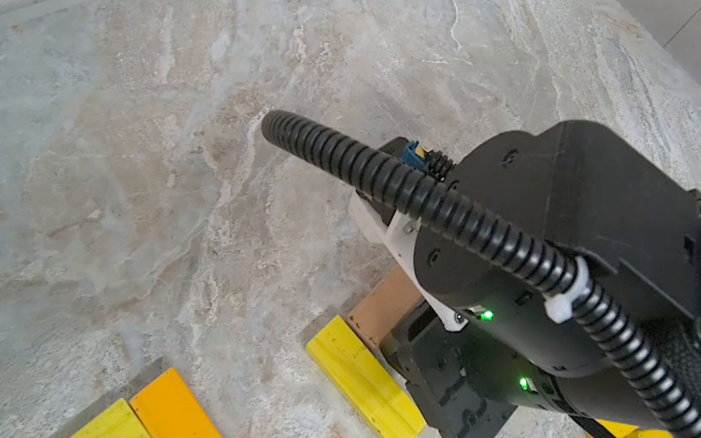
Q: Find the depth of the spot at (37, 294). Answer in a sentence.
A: The z-distance from the camera to the spot at (37, 294) is 0.317 m.
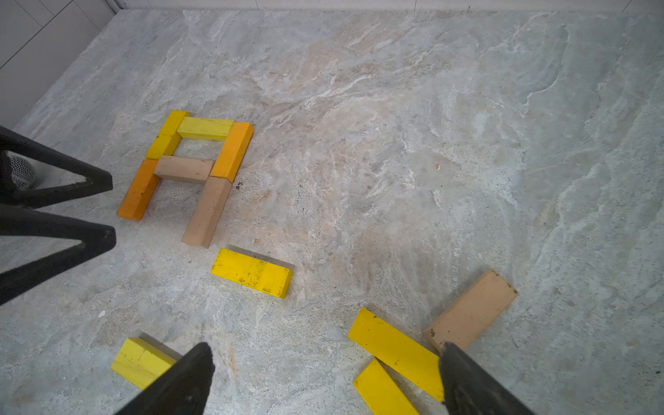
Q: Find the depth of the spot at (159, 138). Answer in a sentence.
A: The z-distance from the camera to the spot at (159, 138) is 0.371 m.
